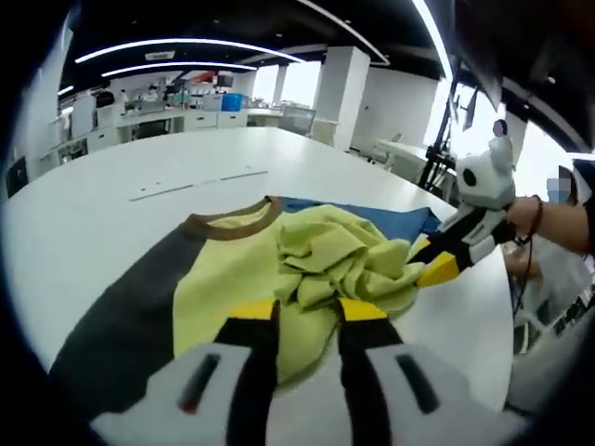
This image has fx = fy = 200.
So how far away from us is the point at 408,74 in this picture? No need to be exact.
133 inches.
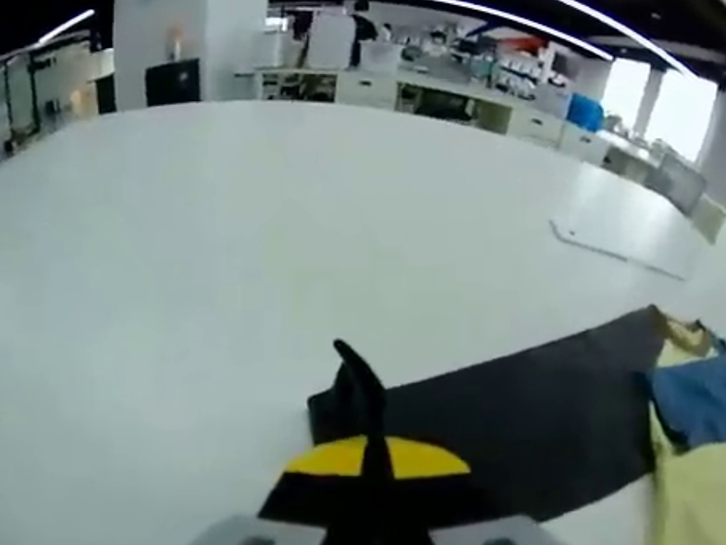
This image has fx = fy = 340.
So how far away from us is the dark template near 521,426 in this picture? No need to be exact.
7 inches.
